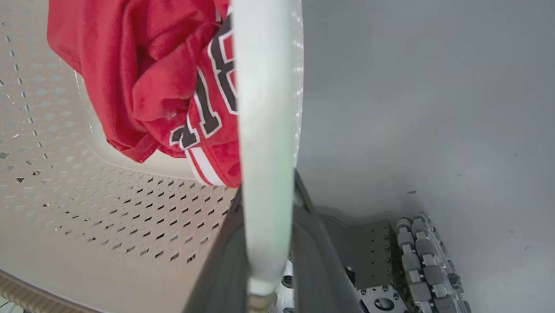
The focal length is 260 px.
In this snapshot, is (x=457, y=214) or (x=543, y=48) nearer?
(x=543, y=48)

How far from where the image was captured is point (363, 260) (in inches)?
16.46

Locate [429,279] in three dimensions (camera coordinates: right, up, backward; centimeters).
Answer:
(19.5, -15.7, -33.5)

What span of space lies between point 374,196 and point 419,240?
130 mm

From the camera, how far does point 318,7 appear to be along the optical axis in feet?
1.261

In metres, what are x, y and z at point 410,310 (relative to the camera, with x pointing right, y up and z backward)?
(0.180, -0.209, -0.351)

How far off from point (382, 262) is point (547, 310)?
0.388 meters

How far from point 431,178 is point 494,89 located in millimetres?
157

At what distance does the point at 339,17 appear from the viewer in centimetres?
38.3

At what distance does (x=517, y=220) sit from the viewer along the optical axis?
42.5 cm

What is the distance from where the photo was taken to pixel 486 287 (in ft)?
1.617

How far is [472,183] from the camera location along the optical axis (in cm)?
42.2

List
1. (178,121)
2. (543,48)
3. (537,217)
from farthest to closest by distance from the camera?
(537,217) > (543,48) > (178,121)

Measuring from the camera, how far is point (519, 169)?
39.3cm

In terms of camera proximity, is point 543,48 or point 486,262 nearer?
point 543,48

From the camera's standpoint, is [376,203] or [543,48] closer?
[543,48]

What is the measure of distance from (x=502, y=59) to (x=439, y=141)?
5.18 inches

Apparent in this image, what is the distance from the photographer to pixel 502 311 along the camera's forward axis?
1.661 ft

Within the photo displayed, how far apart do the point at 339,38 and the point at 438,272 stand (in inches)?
13.85

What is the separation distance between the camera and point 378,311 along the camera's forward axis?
37.6cm

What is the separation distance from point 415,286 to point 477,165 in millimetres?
216

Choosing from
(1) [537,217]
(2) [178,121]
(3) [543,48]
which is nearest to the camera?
(2) [178,121]

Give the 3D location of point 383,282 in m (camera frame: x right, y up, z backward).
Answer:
(0.146, -0.174, -0.362)
